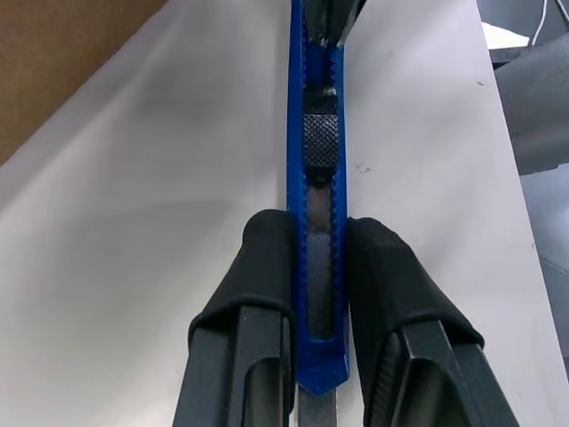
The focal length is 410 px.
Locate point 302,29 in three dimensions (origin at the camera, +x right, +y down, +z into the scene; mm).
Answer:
(5, -53, 116)

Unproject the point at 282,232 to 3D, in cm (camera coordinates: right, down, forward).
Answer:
(0.0, 0.4, 8.5)

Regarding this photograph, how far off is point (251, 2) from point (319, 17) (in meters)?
0.046

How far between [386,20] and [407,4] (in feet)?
0.037

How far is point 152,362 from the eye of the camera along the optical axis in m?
0.102

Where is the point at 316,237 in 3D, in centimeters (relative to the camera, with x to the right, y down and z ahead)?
(0.7, 0.6, 9.6)

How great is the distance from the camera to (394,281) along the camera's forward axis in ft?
0.227

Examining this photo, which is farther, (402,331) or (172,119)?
(172,119)

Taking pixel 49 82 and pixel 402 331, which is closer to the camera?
pixel 402 331

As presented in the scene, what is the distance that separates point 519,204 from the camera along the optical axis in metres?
0.119

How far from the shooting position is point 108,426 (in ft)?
0.319

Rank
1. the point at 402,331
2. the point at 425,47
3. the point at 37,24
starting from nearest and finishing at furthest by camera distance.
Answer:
the point at 402,331, the point at 37,24, the point at 425,47

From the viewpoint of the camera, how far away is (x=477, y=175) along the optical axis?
0.121 meters

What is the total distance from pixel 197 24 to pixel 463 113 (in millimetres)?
90

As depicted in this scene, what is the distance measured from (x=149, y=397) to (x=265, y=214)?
0.053 meters

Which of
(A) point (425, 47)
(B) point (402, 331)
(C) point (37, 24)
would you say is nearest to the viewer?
(B) point (402, 331)

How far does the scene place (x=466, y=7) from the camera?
142 millimetres

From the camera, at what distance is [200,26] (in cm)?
13.1

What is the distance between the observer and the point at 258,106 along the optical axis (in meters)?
0.122

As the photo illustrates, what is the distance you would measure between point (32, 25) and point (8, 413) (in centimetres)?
9.2

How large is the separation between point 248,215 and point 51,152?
0.062m

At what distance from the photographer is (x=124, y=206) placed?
112 mm
